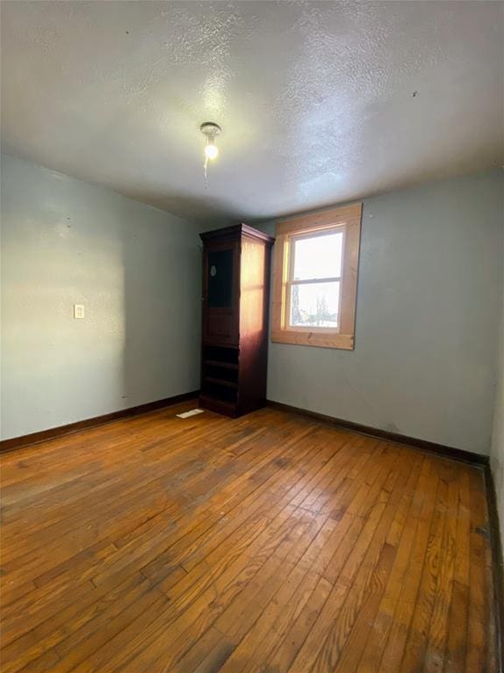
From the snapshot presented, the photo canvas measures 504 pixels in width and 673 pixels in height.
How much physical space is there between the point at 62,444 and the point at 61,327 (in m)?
1.02

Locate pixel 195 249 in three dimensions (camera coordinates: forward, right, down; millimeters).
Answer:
(3588, -755, -1154)

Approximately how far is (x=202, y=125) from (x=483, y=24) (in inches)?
53.8

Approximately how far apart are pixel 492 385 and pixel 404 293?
98cm

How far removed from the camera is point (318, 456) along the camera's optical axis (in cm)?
222

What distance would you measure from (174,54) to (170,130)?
1.73 feet

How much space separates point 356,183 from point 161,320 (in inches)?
97.8

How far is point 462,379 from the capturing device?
2.21 metres

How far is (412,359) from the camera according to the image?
243 centimetres

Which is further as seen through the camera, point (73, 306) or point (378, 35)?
point (73, 306)

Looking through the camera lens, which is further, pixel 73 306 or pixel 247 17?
pixel 73 306

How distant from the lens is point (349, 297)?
2.74 m

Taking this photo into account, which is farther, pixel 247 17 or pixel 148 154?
pixel 148 154

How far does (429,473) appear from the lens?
202 cm

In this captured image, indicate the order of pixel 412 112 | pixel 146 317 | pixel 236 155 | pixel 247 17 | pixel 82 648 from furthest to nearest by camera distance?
pixel 146 317 → pixel 236 155 → pixel 412 112 → pixel 247 17 → pixel 82 648

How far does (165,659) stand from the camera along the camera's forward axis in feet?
2.85

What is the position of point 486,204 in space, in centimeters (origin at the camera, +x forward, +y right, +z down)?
(210, 183, -103)

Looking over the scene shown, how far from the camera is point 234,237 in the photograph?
2.94 metres

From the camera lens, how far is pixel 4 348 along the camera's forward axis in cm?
213

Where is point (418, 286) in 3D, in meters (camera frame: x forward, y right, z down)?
(2.38, 1.47, -0.44)

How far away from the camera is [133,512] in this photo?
153cm

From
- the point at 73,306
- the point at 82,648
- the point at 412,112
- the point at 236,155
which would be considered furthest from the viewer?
the point at 73,306

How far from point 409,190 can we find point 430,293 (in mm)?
943
